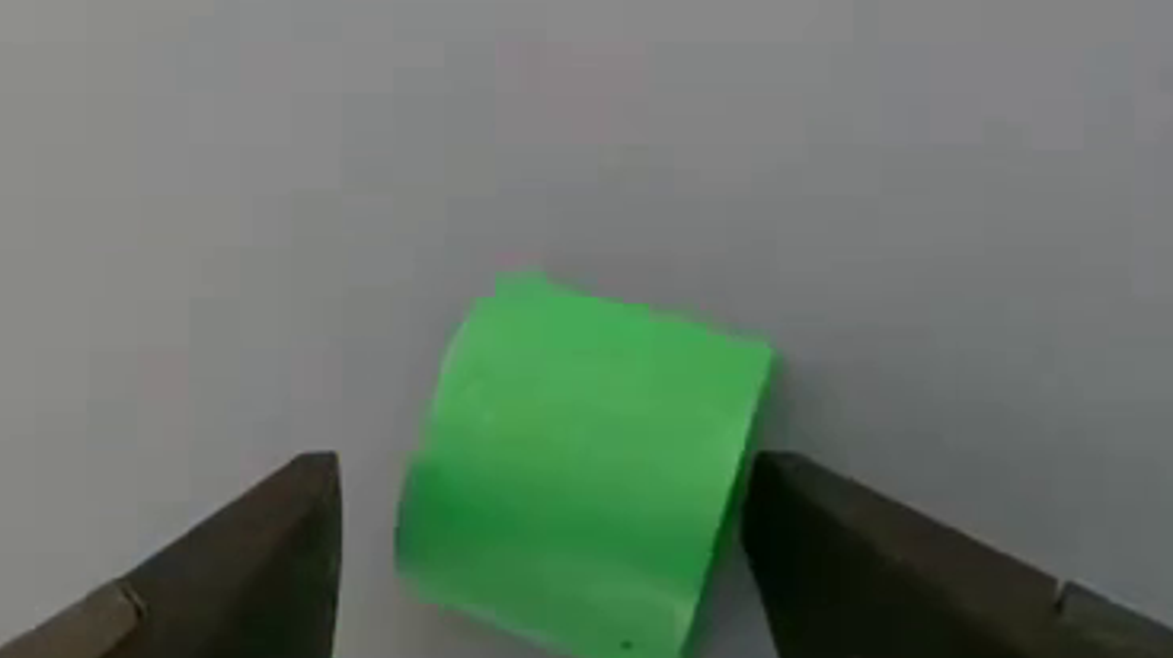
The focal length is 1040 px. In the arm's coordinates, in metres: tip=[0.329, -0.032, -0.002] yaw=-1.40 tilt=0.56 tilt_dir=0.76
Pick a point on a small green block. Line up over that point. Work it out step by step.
Small green block: pixel (580, 477)
Spot straight below the gripper: (545, 489)
Gap right in the picture ~ 0.005 m
Gap up in the picture ~ 0.002 m
Picture right, in the arm's axes = (cos(yaw), sin(yaw)) = (cos(-1.40), sin(-1.40)) = (0.170, -0.985)
Picture up, in the arm's axes = (-sin(yaw), cos(yaw)) = (0.985, 0.170)
Move = gap right * picture right + gap up * picture up = 0.005 * (0.170, -0.985) + 0.002 * (0.985, 0.170) = (0.003, -0.005) m
New position = tip + move = (0.329, -0.032) + (0.003, -0.005) = (0.332, -0.037) m
Distance to move = sqrt(0.003**2 + (-0.005)**2) = 0.006 m
Already lined up (within 0.02 m)? 0.006 < 0.02, so yes
